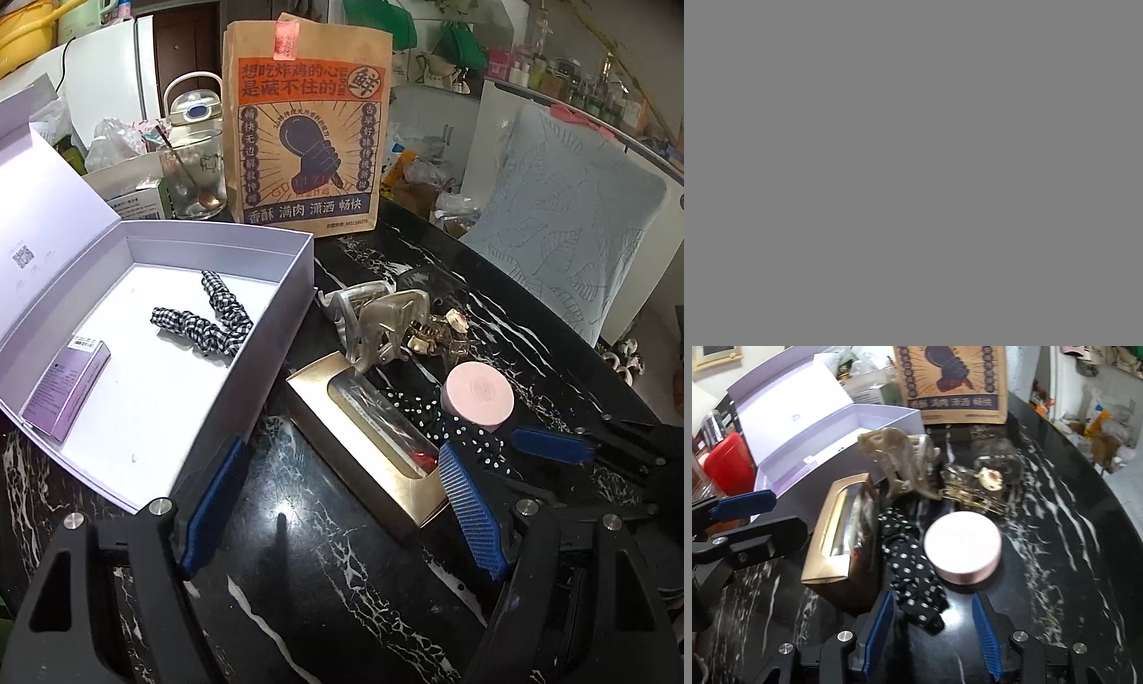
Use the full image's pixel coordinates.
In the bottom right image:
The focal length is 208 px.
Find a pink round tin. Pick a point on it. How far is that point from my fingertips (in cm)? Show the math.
Where the fingertips would meet: at (935, 598), depth ≈ 12.9 cm
Pink round tin: at (962, 551), depth ≈ 12.8 cm
Ahead = object depth − fingertip depth = 12.8 − 12.9 = -0.1 cm
Right of the fingertips ≈ 1.7 cm
Down from the fingertips ≈ -3.0 cm
Straight-line distance = √(ahead² + right² + down²) = √((-0.1)² + 1.7² + (-3.0)²) = 3.4 cm
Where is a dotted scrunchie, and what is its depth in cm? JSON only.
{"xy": [915, 576], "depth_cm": 12.0}
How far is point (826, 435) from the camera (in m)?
0.324
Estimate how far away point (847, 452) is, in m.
0.181
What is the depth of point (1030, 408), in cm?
30.4
